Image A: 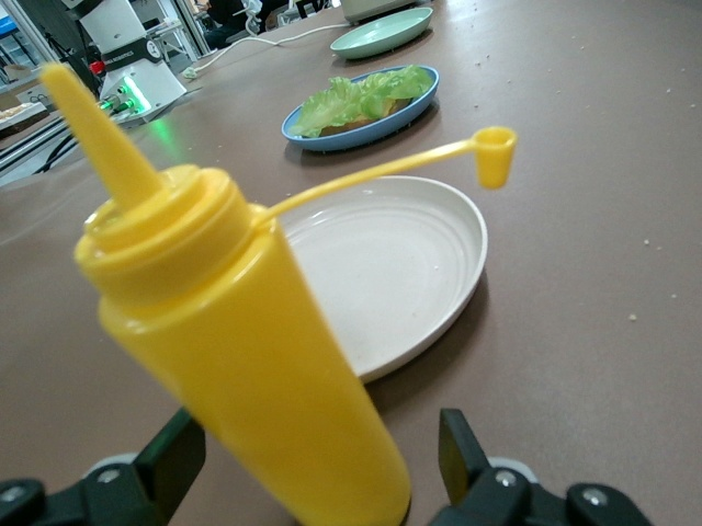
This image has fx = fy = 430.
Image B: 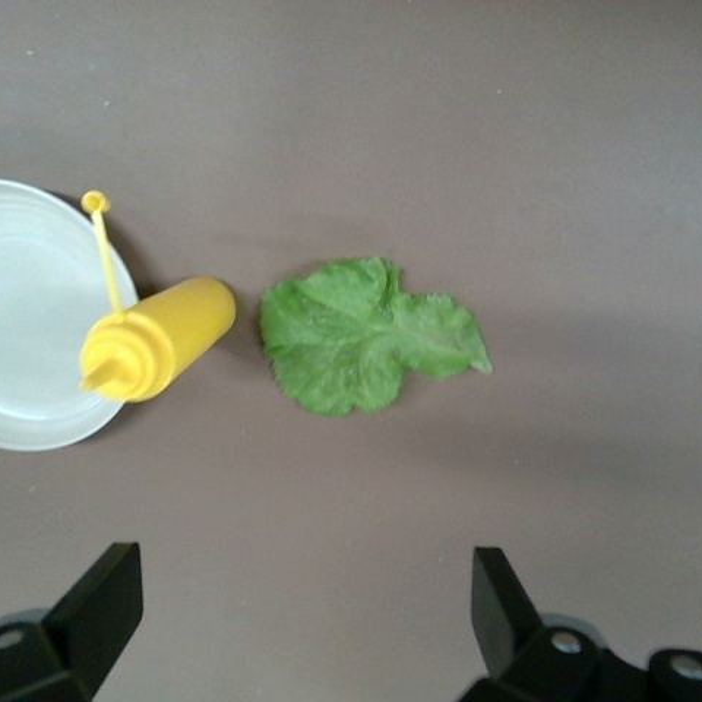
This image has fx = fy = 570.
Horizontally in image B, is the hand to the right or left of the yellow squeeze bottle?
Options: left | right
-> right
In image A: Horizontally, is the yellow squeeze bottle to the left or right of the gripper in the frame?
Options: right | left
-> left
